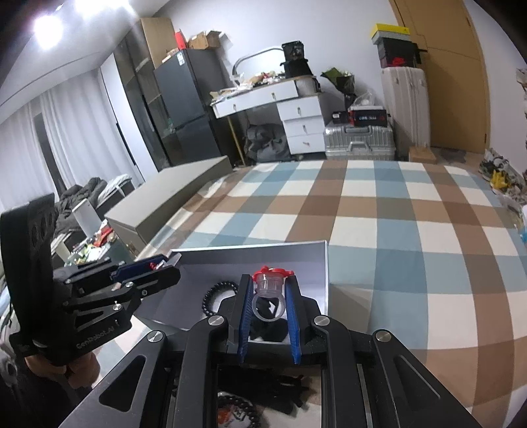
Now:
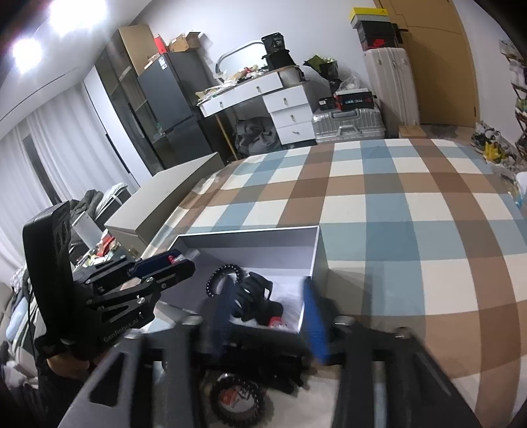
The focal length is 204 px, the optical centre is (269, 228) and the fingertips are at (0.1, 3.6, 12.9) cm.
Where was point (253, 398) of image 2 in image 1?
[249, 419]
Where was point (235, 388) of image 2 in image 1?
[229, 408]
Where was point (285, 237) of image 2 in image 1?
[291, 252]
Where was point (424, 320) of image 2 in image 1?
[426, 354]
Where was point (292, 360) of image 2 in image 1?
[291, 380]
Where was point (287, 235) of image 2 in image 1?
[293, 251]
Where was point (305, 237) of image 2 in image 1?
[312, 253]
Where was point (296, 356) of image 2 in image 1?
[296, 377]
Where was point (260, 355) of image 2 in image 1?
[259, 376]
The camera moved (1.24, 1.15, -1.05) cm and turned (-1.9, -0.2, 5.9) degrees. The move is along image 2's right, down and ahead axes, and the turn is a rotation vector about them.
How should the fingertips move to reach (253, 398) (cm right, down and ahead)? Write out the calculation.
Match in image 1: (249, 419)
Lens distortion: too large to triangulate
Depth ~ 12.2 cm
Right of the camera ~ -1.3 cm
Down from the camera ~ 13.8 cm
Offset = (right, down, depth) - fingertips = (-1.3, 13.8, 12.2) - (0.1, 3.6, 12.9) = (-1.4, 10.2, -0.7) cm
Would the fingertips close on that exact spot? no
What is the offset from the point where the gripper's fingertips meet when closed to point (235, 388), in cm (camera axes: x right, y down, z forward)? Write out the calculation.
Match in image 1: (229, 408)
Lens distortion: too large to triangulate
Depth ~ 13.6 cm
Right of the camera ~ -3.0 cm
Down from the camera ~ 14.0 cm
Offset = (right, down, depth) - fingertips = (-3.0, 14.0, 13.6) - (0.1, 3.6, 12.9) = (-3.1, 10.4, 0.7) cm
Would the fingertips close on that exact spot? no
